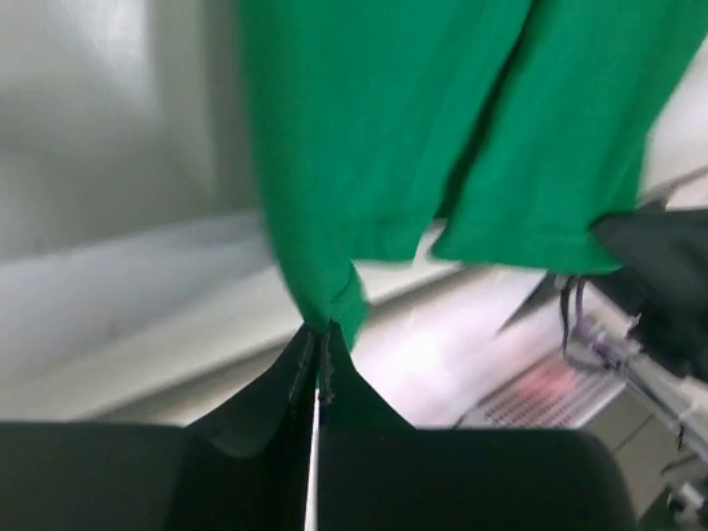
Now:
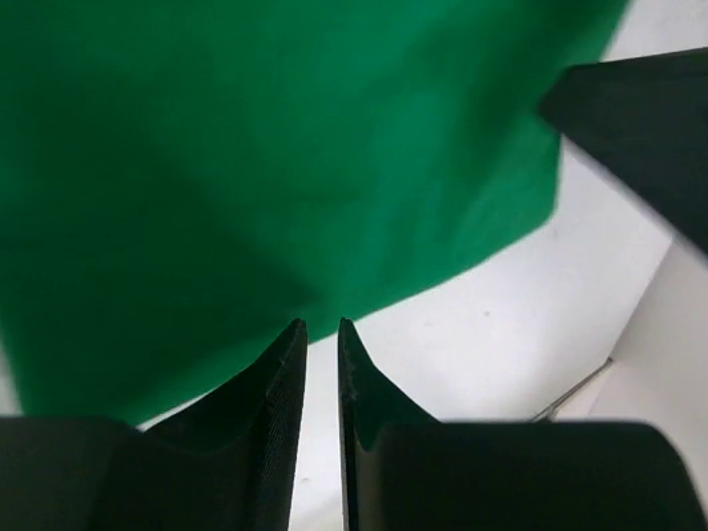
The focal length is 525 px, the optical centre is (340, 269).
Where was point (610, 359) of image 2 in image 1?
out of view
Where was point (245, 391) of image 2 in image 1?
on the gripper
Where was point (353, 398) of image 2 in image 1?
on the gripper
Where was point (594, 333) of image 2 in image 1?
out of view
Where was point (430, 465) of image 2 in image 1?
on the gripper
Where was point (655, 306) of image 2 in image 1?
out of view
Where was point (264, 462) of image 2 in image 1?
on the gripper
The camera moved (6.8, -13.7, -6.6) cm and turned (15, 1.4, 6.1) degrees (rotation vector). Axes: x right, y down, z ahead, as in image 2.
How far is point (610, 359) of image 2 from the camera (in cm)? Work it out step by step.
Same point in image 1: out of view, so can't triangulate
Depth ~ 71.4 cm
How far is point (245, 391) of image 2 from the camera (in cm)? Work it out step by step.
Same point in image 1: it moves with the camera, so can't triangulate
Depth ~ 9.3 cm
